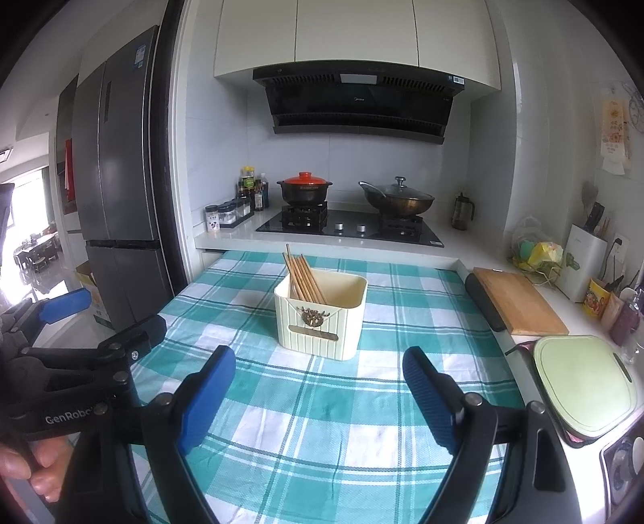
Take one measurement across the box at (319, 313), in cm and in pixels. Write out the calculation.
Actual size ≈ 16.0 cm
Edge pixels: (275, 307), (363, 319)
Size in pixels = √((363 − 275)² + (319 − 307)²) = 89 px
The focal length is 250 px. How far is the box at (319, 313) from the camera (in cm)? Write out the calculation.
Depth = focal length × actual size / size in pixels = 250 × 16.0 / 89 = 44.9 cm
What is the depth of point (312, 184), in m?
1.001
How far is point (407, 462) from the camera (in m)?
0.271
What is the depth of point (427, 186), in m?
1.205
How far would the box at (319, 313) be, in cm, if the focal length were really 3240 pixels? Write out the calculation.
Depth = focal length × actual size / size in pixels = 3240 × 16.0 / 89 = 582.5 cm
